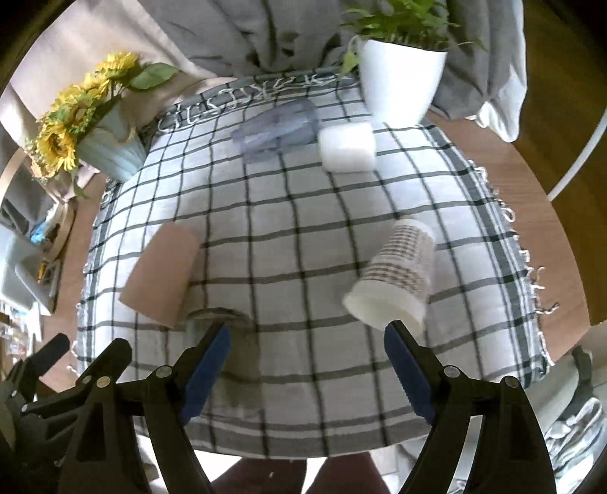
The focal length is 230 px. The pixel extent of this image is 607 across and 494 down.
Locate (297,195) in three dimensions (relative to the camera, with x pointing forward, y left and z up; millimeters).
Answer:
(289, 12, 83)

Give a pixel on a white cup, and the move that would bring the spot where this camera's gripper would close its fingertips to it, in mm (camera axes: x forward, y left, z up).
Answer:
[347, 148], offset (118, -46, 167)

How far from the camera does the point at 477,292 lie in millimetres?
211

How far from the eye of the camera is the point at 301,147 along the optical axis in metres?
0.326

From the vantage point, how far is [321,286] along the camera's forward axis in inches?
9.46

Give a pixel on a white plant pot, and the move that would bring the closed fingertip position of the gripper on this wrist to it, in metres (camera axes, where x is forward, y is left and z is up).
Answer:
(398,80), offset (0.110, -0.129, 0.293)

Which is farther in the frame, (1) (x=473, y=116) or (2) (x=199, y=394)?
(1) (x=473, y=116)

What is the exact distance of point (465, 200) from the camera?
0.257m

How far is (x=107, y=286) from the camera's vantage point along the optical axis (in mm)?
276

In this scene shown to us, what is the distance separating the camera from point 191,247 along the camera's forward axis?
9.59 inches

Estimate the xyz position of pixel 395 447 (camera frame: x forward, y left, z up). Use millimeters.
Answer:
(168, -90, -189)

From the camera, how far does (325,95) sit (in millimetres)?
381

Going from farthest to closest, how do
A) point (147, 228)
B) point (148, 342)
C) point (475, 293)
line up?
1. point (147, 228)
2. point (148, 342)
3. point (475, 293)

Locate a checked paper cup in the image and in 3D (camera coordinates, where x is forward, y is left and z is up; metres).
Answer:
[395, 281], at (0.166, -0.066, -0.015)

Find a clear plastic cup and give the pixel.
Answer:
[277, 129]

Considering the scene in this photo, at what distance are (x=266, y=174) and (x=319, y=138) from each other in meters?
0.095

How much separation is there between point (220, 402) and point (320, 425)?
4.17 inches

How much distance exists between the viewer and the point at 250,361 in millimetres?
218

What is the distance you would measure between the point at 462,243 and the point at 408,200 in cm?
8.7

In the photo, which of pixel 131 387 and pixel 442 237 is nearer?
pixel 131 387

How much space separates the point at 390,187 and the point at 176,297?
0.943 feet
